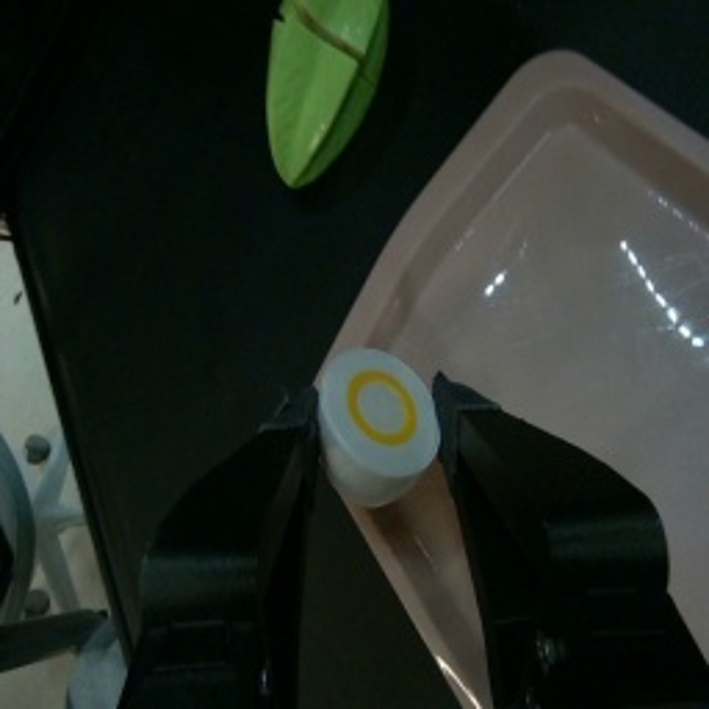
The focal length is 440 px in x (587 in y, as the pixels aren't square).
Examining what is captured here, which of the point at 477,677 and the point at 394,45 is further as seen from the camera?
the point at 394,45

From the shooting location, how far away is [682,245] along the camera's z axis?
0.142 metres

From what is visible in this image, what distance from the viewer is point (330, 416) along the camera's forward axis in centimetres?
12.8

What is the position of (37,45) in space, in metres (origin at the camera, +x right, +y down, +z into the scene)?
(-0.261, -0.188, 0.352)

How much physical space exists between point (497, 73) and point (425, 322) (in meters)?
0.085

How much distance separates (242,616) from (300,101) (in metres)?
0.167

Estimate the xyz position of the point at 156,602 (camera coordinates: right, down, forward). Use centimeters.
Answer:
(-3.2, 3.0, 7.0)

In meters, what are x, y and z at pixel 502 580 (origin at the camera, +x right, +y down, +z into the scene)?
(0.036, 0.042, 0.106)

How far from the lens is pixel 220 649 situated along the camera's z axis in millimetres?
68

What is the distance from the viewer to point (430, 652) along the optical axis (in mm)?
161

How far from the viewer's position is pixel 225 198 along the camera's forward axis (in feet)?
0.815

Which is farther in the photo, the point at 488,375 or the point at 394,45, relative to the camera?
the point at 394,45

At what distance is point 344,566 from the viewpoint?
18.1cm

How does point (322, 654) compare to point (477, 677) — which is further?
point (322, 654)

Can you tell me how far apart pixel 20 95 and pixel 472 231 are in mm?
397

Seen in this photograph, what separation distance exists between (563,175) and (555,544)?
0.125m

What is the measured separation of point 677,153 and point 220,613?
0.532ft

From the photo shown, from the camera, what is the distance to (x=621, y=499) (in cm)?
7.5

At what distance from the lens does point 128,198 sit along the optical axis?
0.292m

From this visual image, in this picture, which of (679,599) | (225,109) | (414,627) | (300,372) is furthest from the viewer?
(225,109)

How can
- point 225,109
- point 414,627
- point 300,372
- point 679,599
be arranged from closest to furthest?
point 679,599, point 414,627, point 300,372, point 225,109

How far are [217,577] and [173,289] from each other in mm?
214

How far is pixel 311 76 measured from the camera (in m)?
0.187
